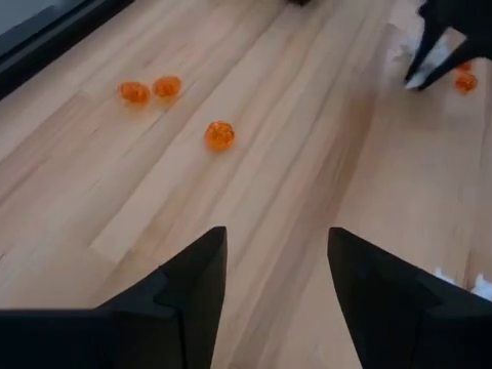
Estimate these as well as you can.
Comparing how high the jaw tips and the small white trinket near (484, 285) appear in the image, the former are higher.
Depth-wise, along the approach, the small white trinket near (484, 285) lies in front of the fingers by 11.4 cm.
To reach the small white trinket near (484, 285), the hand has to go right.
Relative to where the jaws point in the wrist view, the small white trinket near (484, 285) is 10.0 cm down.
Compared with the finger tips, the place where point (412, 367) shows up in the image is lower.
